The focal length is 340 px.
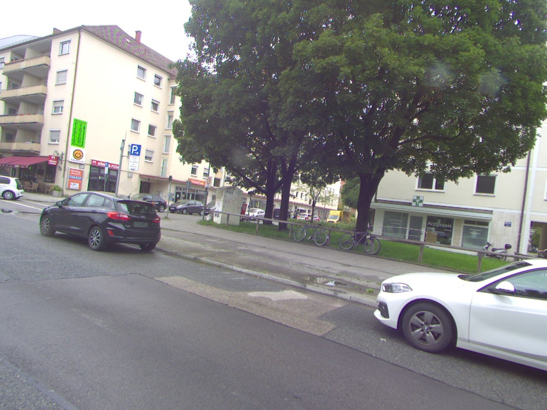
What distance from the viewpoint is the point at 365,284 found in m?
8.17

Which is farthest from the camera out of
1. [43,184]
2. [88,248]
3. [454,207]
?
[43,184]

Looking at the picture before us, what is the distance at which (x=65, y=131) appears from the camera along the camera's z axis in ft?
106

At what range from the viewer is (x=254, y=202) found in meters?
59.8

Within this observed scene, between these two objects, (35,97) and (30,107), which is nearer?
(35,97)

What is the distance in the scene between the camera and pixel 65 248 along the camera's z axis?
8544mm

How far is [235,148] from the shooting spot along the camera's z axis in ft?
60.6

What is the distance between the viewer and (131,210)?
9150mm

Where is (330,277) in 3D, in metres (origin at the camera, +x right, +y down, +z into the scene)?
(1.47, 1.81, 8.62)

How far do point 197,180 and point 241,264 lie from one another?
114ft

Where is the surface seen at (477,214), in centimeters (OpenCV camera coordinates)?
(1452, 65, 2323)

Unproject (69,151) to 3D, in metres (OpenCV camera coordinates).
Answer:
(-18.42, -4.65, 31.72)

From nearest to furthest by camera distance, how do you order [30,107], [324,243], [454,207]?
1. [324,243]
2. [454,207]
3. [30,107]

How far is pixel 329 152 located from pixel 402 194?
50.0ft

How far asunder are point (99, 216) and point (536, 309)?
29.5 feet

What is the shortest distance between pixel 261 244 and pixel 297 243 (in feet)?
6.92

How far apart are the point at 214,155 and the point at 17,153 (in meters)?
29.2

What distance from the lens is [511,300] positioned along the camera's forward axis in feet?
13.0

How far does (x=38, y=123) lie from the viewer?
124 feet

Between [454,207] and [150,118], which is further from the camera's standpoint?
[150,118]

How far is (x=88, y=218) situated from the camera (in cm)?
881

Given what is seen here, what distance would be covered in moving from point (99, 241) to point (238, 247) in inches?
174

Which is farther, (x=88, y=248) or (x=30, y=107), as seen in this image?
(x=30, y=107)
